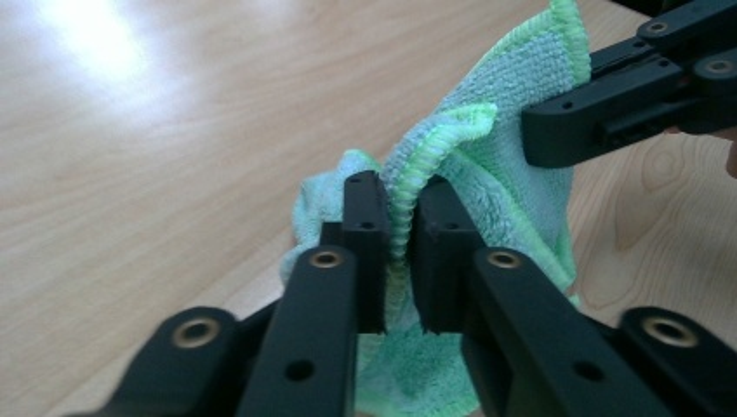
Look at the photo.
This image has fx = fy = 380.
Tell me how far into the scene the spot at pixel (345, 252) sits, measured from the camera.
7.7 cm

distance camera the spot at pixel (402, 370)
12.5 cm

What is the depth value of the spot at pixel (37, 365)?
14.3 cm

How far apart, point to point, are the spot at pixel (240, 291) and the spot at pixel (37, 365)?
7.7 cm

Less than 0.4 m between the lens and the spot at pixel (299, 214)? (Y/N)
Y

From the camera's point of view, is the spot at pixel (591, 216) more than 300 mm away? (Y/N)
N

